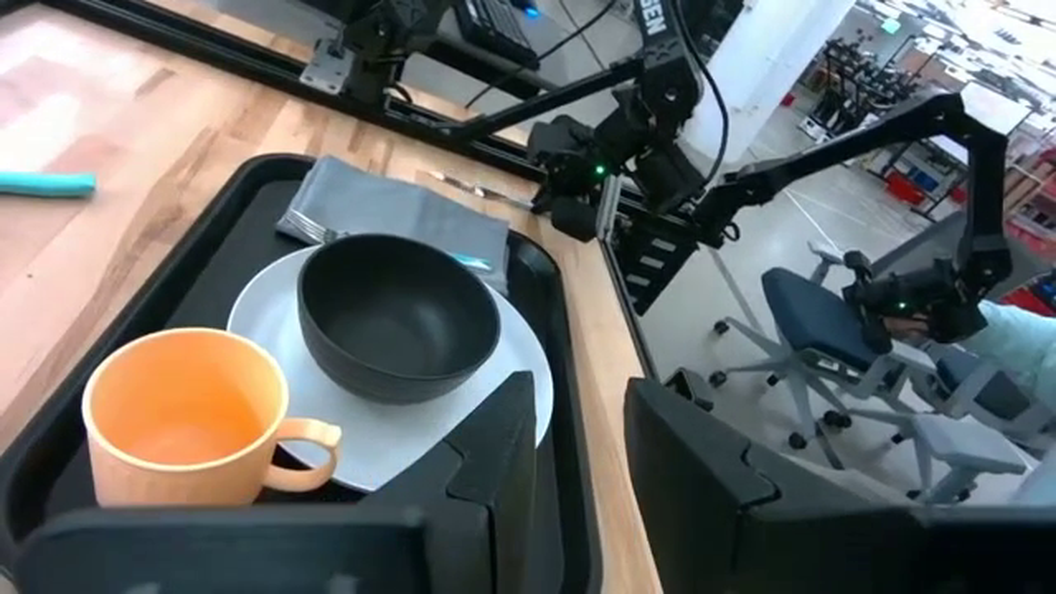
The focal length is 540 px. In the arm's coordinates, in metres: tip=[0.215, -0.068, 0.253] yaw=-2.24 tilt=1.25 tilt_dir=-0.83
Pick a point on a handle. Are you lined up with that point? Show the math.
Handle: pixel (306, 429)
Spot straight below the gripper: below the picture
Error right in the picture ≈ -0.056 m
Error up in the picture ≈ 0.110 m
Picture right, in the arm's axes = (cos(yaw), sin(yaw)) = (cos(-2.24), sin(-2.24)) = (-0.620, -0.784)
Picture up, in the arm's axes = (-sin(yaw), cos(yaw)) = (0.784, -0.620)
Move = error right × picture right + error up × picture up = -0.056 × (-0.620, -0.784) + 0.110 × (0.784, -0.620) = (0.121, -0.024) m
New position = tip + move = (0.215, -0.068) + (0.121, -0.024) = (0.336, -0.092) m
Length of the move = √(0.121² + (-0.024)²) = 0.123 m
Lined up (within 0.02 m)? 0.123 ≥ 0.02, so no
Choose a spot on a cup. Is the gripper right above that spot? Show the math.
Cup: pixel (185, 403)
Spot straight below the gripper: below the picture
Error right in the picture ≈ -0.127 m
Error up in the picture ≈ 0.132 m
Picture right, in the arm's axes = (cos(yaw), sin(yaw)) = (cos(-2.24), sin(-2.24)) = (-0.620, -0.784)
Picture up, in the arm's axes = (-sin(yaw), cos(yaw)) = (0.784, -0.620)
Move = error right × picture right + error up × picture up = -0.127 × (-0.620, -0.784) + 0.132 × (0.784, -0.620) = (0.182, 0.018) m
New position = tip + move = (0.215, -0.068) + (0.182, 0.018) = (0.397, -0.050) m
Length of the move = √(0.182² + 0.018²) = 0.183 m
Lined up (within 0.02 m)? 0.183 ≥ 0.02, so no
